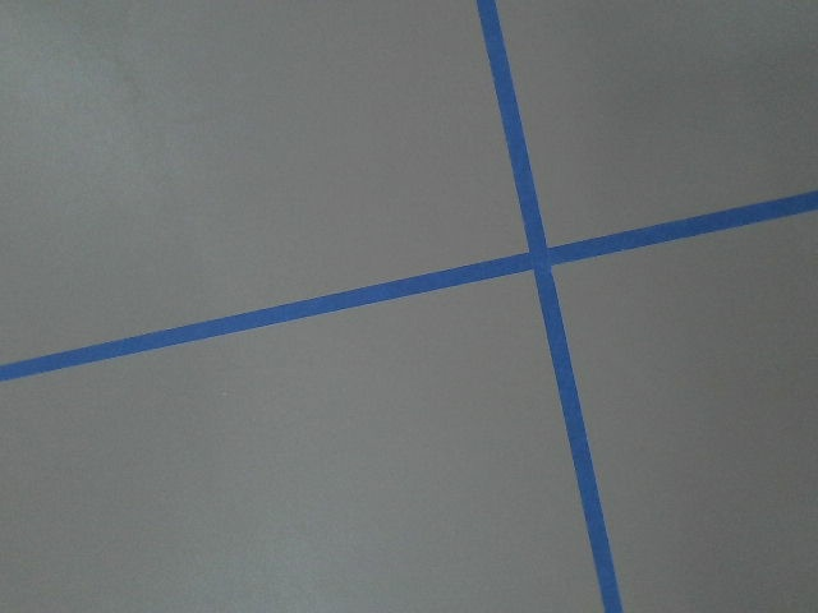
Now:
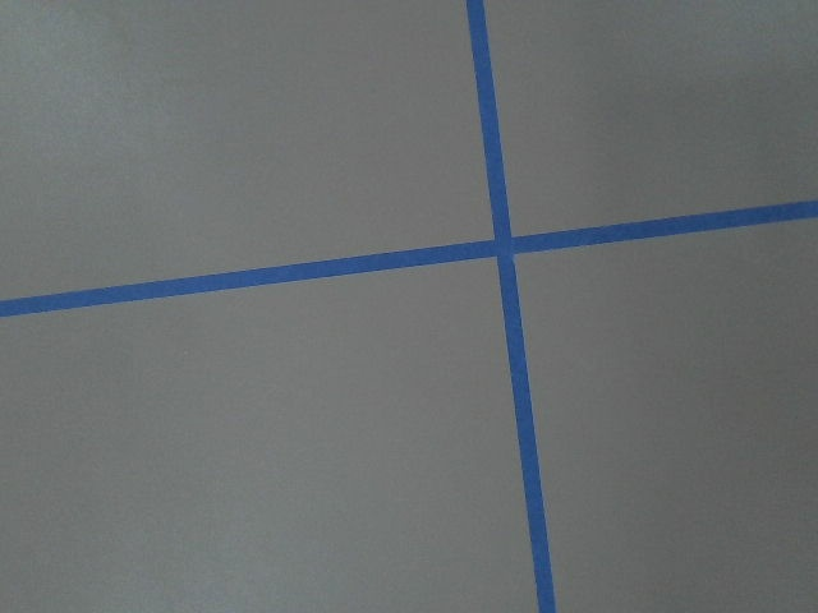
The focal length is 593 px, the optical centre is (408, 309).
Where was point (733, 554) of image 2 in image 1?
[811, 561]
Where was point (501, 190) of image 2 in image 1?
[532, 200]
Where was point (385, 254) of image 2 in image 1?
[416, 278]
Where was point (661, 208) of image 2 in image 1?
[706, 203]
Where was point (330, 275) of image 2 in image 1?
[362, 304]
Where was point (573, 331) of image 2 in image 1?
[621, 341]
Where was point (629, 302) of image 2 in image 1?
[679, 305]
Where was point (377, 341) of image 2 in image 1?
[416, 368]
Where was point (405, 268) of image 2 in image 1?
[439, 290]
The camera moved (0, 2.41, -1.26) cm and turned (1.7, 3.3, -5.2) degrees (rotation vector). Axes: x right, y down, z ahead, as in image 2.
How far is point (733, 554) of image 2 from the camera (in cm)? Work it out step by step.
Match in image 1: (811, 561)
Lens distortion: small
Corrected for the turn = (811, 561) rotated by (-1.7, -3.3, 5.2) degrees = (744, 606)
Shift in y = 606 - 554 = 52 px
Pixels from centre = 606 - 309 = 297 px
Depth = (focal length * move down - pixels from centre * move ahead) / shift = (593 * 2.41 - 297 * (-1.26)) / 52 = (1429.13 - (-374.22)) / 52 = 1803.35 / 52 = 34.7 cm
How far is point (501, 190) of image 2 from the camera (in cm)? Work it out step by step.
Match in image 1: (532, 200)
Lens distortion: small
Corrected for the turn = (532, 200) rotated by (-1.7, -3.3, 5.2) degrees = (505, 229)
Shift in y = 229 - 190 = 39 px
Pixels from centre = 229 - 309 = -80 px
Depth = (focal length * move down - pixels from centre * move ahead) / shift = (593 * 2.41 - (-80) * (-1.26)) / 39 = (1429.13 - 100.8) / 39 = 1328.33 / 39 = 34.1 cm
